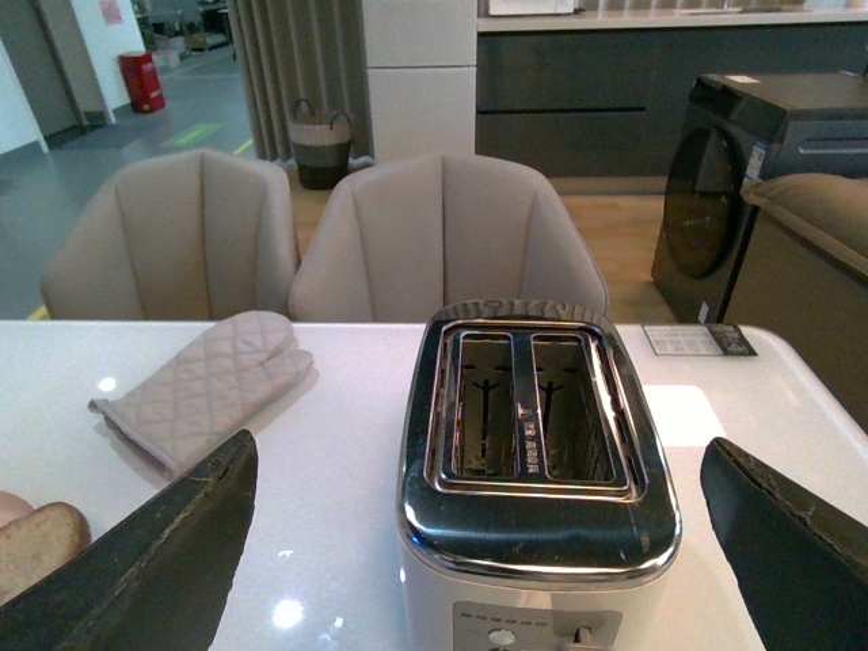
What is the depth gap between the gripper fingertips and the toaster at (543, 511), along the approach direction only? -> I'd say 114 mm.
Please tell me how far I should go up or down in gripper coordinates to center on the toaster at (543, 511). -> The gripper should go 145 mm down.
